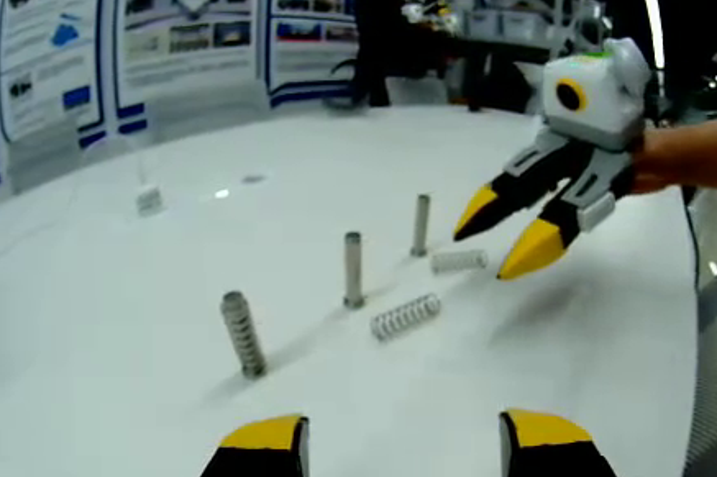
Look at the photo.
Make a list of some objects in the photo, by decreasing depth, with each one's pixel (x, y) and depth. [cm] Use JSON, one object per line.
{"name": "white storage bin", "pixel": [481, 23], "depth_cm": 226.2}
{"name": "white storage bin", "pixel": [519, 27], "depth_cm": 205.1}
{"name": "grey mesh chair", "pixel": [179, 115], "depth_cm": 85.2}
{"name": "small white plastic object", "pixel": [150, 197], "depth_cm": 36.5}
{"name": "metal coil spring", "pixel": [473, 259], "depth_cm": 31.1}
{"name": "metal pin", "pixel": [422, 212], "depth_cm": 30.7}
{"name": "metal pin", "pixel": [353, 295], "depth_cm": 25.3}
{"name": "metal coil spring", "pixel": [404, 317], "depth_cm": 23.9}
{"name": "metal coil spring", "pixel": [238, 320], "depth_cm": 16.9}

